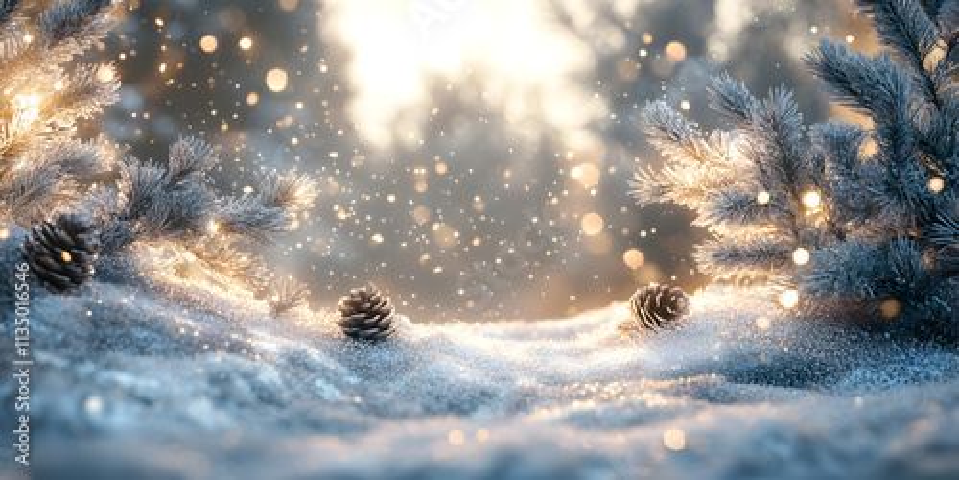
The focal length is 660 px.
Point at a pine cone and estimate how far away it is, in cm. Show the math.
Location: (62, 250)
Edges: (33, 271), (94, 227)
Size in the image = √((94 - 33)² + (271 - 227)²) = 75 px
Actual size ≈ 5.2 cm
Distance from the camera = focal length × actual size / size in the image = 660 × 5.2 / 75 = 45.8 cm
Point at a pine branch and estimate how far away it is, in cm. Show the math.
Location: (745, 212)
Edges: (701, 208), (795, 217)
Size in the image = √((795 - 701)² + (217 - 208)²) = 94 px
Actual size ≈ 8.4 cm
Distance from the camera = focal length × actual size / size in the image = 660 × 8.4 / 94 = 59.0 cm
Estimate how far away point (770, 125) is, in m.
0.567
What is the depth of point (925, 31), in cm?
51.4
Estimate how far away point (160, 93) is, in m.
0.825
